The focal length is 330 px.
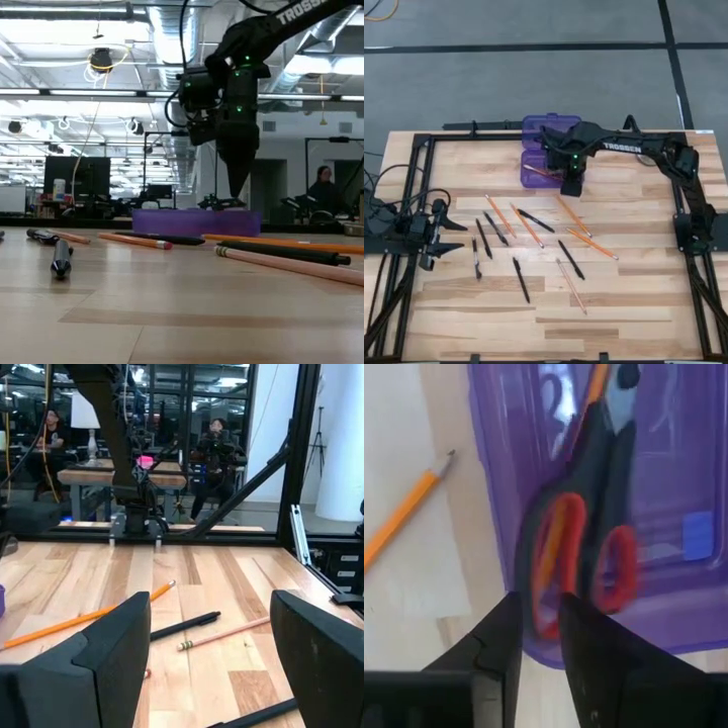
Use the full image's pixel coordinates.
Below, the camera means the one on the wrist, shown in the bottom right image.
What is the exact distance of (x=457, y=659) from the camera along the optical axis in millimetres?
62

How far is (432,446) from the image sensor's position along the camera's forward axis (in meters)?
0.154

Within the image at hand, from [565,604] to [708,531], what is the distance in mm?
112

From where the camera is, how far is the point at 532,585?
0.144m

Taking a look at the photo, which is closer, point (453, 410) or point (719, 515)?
point (453, 410)

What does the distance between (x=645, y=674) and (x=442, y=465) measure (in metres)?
0.133

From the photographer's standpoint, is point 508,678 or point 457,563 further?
point 457,563

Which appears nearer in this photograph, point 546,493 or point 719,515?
point 546,493

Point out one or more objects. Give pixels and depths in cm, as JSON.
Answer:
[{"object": "orange pencil", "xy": [598, 379], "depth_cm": 14.9}, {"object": "red-handled scissors", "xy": [582, 556], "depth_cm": 15.9}]

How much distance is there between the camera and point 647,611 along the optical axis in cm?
17.5

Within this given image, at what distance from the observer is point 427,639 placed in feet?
0.593

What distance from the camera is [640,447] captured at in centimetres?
16.2

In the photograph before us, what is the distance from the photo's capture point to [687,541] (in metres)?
0.177

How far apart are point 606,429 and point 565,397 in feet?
0.077

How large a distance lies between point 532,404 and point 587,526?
0.062 metres

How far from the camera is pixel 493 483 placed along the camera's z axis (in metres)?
0.161

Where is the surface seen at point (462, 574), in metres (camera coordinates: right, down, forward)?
(-0.045, 0.015, 0.173)

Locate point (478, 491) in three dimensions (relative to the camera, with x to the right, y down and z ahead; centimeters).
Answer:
(-3.4, -2.7, 16.2)
